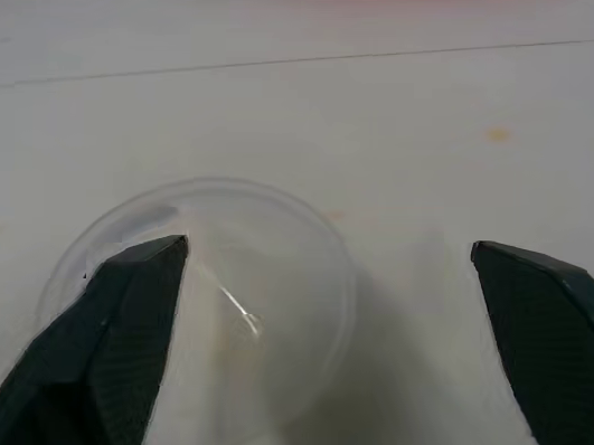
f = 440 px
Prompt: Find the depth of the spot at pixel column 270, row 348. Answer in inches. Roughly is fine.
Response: roughly 5 in

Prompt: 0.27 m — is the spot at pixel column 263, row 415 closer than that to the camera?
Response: yes

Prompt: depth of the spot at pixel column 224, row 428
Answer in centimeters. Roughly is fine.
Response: roughly 11 cm

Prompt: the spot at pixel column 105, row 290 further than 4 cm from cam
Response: yes

